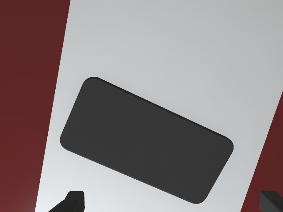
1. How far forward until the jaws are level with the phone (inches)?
about 3.4 in
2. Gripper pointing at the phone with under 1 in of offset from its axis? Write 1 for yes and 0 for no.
1
